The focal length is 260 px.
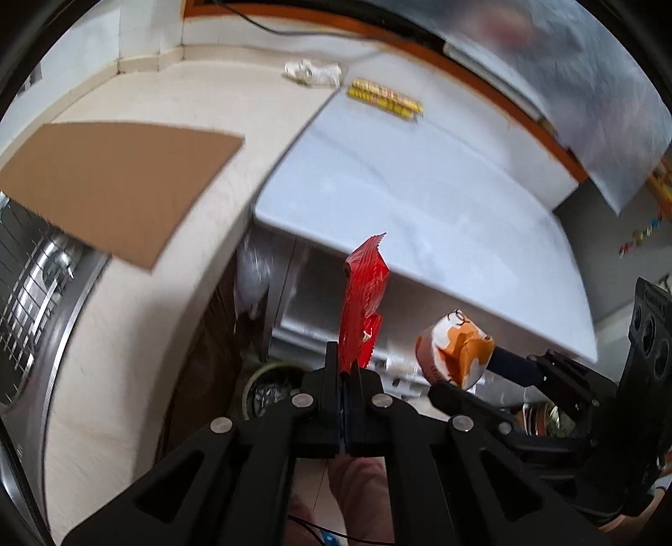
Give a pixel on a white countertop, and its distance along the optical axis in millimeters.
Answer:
(419, 202), 275 millimeters

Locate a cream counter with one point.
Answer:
(147, 315)

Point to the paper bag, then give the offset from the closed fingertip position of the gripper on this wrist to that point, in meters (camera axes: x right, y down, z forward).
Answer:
[455, 351], offset (0.069, 0.003, 0.004)

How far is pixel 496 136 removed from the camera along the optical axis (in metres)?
0.394

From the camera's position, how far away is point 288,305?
1.370 ft

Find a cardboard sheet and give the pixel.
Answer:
[113,185]

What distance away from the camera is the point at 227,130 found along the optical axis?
0.240m

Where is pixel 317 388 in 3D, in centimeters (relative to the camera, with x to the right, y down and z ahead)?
(-0.6, 3.7, 8.7)

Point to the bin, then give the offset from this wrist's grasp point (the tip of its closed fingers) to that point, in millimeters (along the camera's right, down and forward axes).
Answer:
(269,387), offset (-194, 267, 577)

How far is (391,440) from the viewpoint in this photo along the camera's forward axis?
0.201ft

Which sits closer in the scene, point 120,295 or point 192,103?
point 120,295

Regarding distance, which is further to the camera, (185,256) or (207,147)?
(207,147)

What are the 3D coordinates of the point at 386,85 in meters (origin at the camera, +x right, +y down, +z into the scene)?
(0.098, -0.380, 0.380)

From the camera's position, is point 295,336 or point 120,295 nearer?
point 120,295

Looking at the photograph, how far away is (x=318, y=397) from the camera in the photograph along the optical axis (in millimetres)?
82

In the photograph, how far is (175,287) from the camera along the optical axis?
15.3cm

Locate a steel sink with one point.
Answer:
(33, 286)

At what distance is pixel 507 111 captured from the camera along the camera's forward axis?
338mm

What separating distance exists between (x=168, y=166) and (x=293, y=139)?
0.472 feet

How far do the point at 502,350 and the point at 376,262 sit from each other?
11.8cm

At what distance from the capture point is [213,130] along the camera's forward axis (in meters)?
0.236

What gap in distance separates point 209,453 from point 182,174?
221mm

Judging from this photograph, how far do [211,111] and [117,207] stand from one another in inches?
7.48
